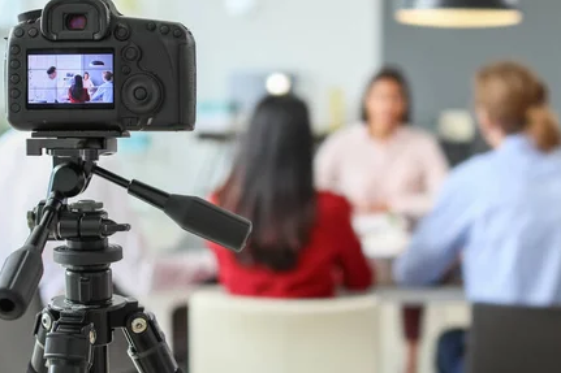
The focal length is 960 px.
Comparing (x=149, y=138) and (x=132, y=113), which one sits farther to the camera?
(x=149, y=138)

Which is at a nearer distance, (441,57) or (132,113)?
(132,113)

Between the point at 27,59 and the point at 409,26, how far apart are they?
5733 millimetres

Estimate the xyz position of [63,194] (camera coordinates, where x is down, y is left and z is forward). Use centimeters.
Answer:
(1, 23, 103)

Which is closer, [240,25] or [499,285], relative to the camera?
[499,285]

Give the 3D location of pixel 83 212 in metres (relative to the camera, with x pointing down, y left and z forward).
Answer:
(0.03, 0.21, 1.04)

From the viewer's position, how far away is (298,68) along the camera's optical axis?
6.91 m

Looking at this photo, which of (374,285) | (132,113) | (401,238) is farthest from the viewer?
(401,238)

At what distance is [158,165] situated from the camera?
705 centimetres

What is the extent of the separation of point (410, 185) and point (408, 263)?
1561 millimetres

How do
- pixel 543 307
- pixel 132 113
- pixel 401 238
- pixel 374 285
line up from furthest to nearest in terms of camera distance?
pixel 401 238 > pixel 374 285 > pixel 543 307 > pixel 132 113

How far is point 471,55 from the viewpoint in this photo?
21.4 feet

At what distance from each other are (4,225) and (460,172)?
4.12 feet

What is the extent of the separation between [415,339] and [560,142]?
1.31 m

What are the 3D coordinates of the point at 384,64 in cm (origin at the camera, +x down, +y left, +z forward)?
(-84, -71, 665)

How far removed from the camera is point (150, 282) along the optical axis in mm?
2656

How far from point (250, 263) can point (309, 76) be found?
15.0 ft

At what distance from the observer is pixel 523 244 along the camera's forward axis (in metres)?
2.59

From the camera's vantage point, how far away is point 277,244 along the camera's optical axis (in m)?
2.41

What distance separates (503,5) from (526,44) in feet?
10.2

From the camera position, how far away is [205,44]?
6.93m

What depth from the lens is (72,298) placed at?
109 cm

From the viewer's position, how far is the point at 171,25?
1071 mm
